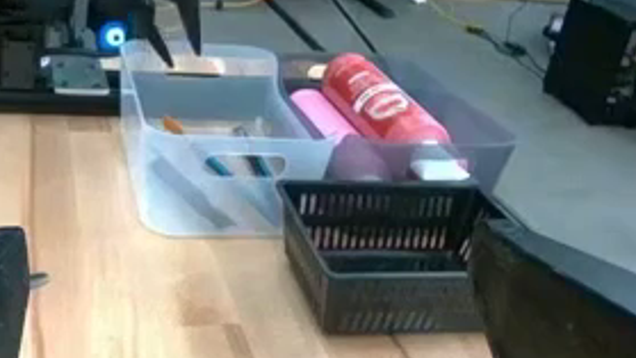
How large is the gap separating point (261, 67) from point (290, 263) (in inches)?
9.13

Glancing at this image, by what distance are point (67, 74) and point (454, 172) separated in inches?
14.48

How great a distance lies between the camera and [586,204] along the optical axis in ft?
9.46

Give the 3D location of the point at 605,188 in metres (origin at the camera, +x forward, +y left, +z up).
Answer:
(3.046, -1.077, -0.028)

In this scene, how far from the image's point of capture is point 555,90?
3.87m

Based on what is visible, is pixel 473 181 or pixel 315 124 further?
pixel 315 124

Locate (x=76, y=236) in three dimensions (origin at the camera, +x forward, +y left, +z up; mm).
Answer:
(493, 166, -39)

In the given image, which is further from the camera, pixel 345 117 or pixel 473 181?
pixel 345 117

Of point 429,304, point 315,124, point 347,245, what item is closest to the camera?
point 429,304

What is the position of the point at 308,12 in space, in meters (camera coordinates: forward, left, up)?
(4.487, 0.067, 1.007)

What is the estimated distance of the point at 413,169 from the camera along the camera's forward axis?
556 mm

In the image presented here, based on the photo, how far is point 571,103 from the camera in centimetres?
380.3

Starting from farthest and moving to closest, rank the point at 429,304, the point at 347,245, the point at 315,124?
the point at 315,124
the point at 347,245
the point at 429,304

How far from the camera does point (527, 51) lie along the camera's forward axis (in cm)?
461.0

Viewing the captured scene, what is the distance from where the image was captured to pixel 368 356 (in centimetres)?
45.0

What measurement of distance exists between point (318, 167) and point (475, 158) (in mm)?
124

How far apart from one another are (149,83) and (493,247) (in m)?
0.58

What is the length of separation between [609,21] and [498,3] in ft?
6.21

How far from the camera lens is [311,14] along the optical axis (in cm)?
444.5

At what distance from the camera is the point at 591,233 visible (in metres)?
2.68

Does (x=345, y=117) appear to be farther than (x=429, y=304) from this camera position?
Yes

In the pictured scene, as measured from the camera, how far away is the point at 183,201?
1.665 feet

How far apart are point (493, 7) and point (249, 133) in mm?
4905
